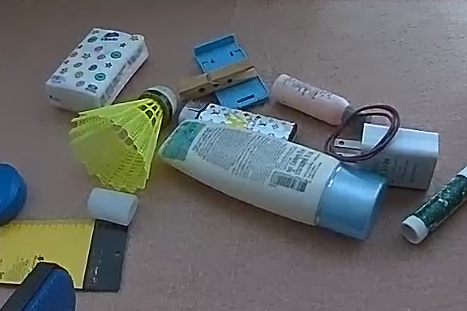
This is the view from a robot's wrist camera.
Camera stays still; the small white roll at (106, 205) moves. Right or left to be horizontally centred?
Right

So in this shot, is the yellow card right or left of the bottle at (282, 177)?
Left

As the frame is displayed, does the bottle sit down or up from the yellow card?
Up

The bottle wider than 2 centimetres? (yes/no)
Yes

